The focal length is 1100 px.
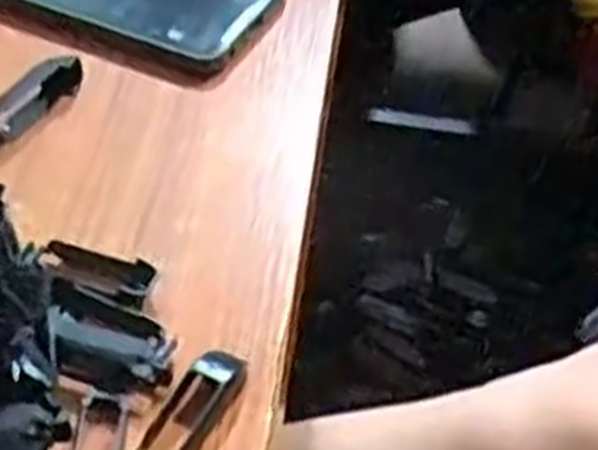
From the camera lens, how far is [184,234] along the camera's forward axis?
439mm

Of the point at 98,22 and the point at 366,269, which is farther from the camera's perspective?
the point at 366,269

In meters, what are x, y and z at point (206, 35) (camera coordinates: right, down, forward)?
(-0.043, -0.087, 0.507)

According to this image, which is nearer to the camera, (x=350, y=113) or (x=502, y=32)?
(x=350, y=113)

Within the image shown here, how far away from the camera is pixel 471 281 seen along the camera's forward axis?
0.867 m

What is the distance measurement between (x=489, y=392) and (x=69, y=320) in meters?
0.204

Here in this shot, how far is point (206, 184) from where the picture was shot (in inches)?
18.13

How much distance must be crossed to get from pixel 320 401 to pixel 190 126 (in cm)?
40.4

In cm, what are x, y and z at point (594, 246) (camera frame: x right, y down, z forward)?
(23.2, 1.6, 87.8)

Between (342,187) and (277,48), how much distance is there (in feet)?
1.238

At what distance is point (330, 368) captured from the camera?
843 mm

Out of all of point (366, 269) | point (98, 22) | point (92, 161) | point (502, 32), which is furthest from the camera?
point (502, 32)

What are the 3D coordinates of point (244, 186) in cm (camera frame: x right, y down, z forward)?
(-2.3, -1.6, 46.2)

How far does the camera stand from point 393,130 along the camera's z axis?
2.947 feet

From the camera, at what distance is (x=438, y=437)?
0.490 metres

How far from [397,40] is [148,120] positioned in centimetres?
74.1

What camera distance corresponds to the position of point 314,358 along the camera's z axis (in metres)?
0.844

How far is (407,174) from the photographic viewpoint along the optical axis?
89.1 centimetres

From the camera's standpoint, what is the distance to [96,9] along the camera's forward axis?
0.522m

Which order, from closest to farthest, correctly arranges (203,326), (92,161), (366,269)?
(203,326)
(92,161)
(366,269)

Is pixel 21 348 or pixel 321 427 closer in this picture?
pixel 21 348

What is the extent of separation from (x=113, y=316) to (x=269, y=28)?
0.179 metres

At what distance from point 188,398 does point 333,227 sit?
19.72 inches
